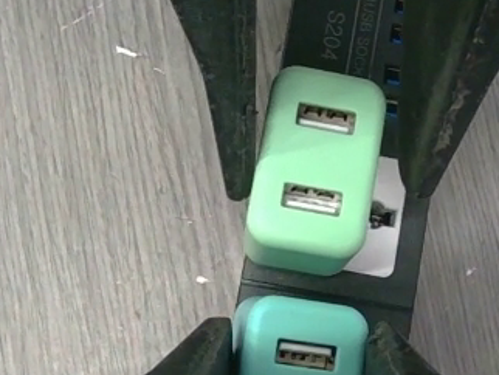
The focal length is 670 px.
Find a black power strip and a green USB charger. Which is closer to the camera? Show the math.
Black power strip: pixel (346, 37), depth ≈ 19.2 cm
Green USB charger: pixel (313, 183), depth ≈ 14.0 cm
Compare the depths: 14.0 < 19.2
Closer to the camera: green USB charger
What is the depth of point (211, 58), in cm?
11.8
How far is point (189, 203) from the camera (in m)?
0.214
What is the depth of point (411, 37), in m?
0.147
